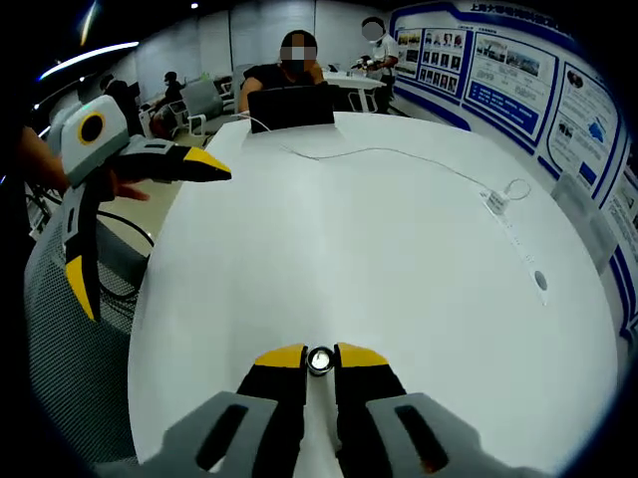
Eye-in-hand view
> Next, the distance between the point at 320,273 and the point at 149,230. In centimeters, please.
~179.5 cm
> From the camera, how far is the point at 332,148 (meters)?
~0.399 m
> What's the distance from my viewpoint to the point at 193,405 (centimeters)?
~12.1 cm
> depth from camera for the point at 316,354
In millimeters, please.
~113 mm
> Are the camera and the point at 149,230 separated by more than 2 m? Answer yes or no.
No
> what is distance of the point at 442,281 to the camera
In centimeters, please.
~21.0 cm
